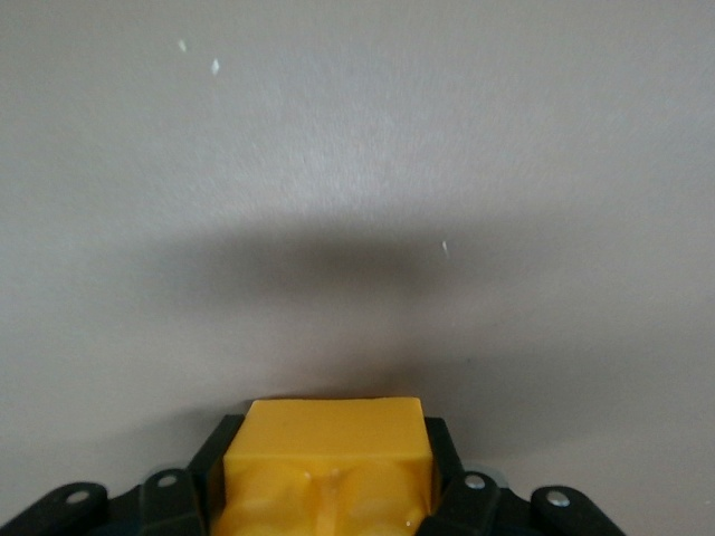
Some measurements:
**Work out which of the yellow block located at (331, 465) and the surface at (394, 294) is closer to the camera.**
The yellow block located at (331, 465).

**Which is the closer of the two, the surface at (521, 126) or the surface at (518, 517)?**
The surface at (518, 517).

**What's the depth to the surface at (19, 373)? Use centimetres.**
15.8 centimeters.

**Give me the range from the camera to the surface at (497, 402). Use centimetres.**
16.8 centimeters.

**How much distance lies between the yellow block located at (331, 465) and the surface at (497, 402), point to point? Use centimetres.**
7.5 centimeters.

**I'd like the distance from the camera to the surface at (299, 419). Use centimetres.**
14.8 centimeters.

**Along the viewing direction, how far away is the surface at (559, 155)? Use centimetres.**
15.6 centimeters.

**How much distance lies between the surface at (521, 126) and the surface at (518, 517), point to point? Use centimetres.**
12.4 centimeters.

